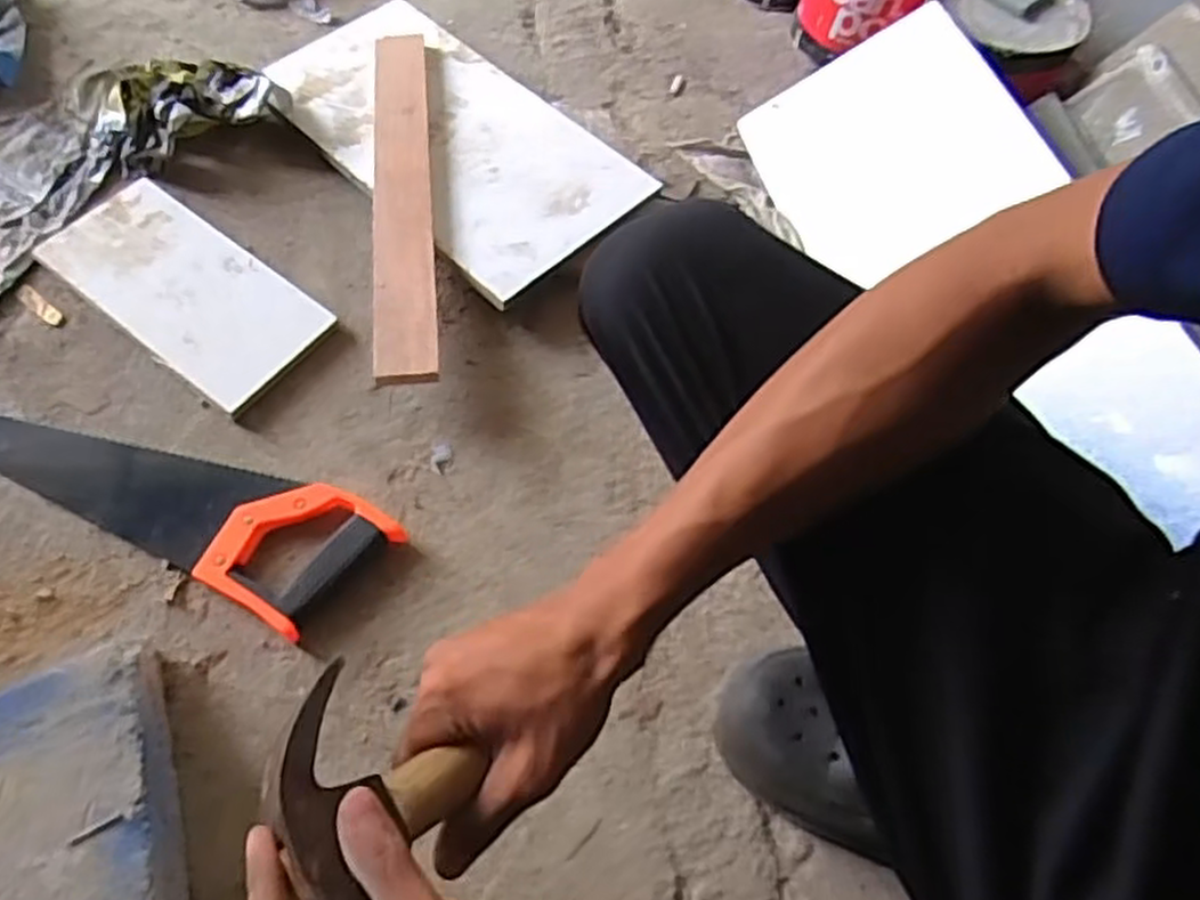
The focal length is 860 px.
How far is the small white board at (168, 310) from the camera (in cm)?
80.9
